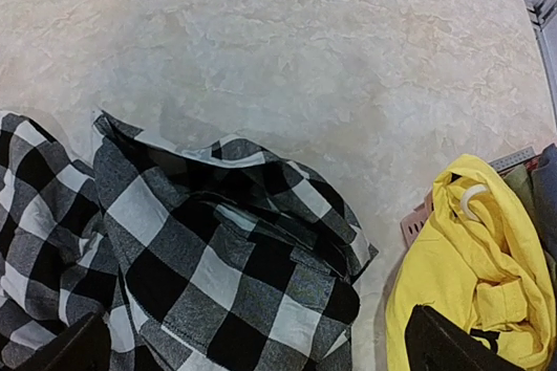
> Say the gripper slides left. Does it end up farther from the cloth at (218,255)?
no
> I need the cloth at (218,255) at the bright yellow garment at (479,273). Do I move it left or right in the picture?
right
